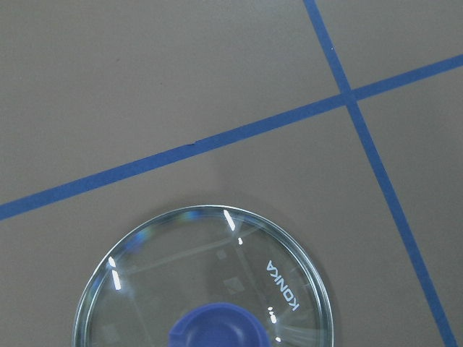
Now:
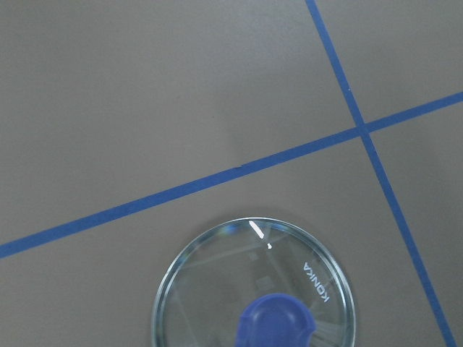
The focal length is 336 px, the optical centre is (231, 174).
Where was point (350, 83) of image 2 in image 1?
[334, 41]
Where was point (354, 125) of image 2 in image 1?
[338, 92]
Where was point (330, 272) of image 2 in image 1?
[305, 273]
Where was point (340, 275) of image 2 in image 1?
[316, 277]
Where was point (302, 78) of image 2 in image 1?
[273, 35]
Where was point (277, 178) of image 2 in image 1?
[240, 158]
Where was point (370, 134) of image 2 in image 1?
[358, 102]
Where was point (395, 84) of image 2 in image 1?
[390, 41]
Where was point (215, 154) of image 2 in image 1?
[161, 128]
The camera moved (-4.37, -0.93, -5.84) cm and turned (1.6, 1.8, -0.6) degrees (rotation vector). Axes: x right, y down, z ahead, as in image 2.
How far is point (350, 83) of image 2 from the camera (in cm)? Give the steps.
Same point in image 1: (334, 41)
Lens distortion: small
Corrected for the turn = (334, 41) rotated by (-1.6, -1.8, 0.6) degrees = (323, 54)
Disparity in y = 54 - 83 = -29 px
Pixels from centre = 54 - 174 = -120 px
Depth = (focal length · move down - pixels from centre · move ahead) / disparity = (336 · (-0.93) - (-120) · (-5.84)) / (-29) = (-312.48 - 700.8) / (-29) = -1013.28 / (-29) = 34.9 cm
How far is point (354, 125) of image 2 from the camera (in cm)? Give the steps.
Same point in image 1: (338, 92)
Lens distortion: small
Corrected for the turn = (338, 92) rotated by (-1.6, -1.8, 0.6) degrees = (327, 104)
Disparity in x = 327 - 354 = -27 px
Pixels from centre = 327 - 231 = 96 px
Depth = (focal length · move right - pixels from centre · move ahead) / disparity = (336 · (-4.37) - 96 · (-5.84)) / (-27) = (-1468.32 - (-560.64)) / (-27) = -907.68 / (-27) = 33.6 cm
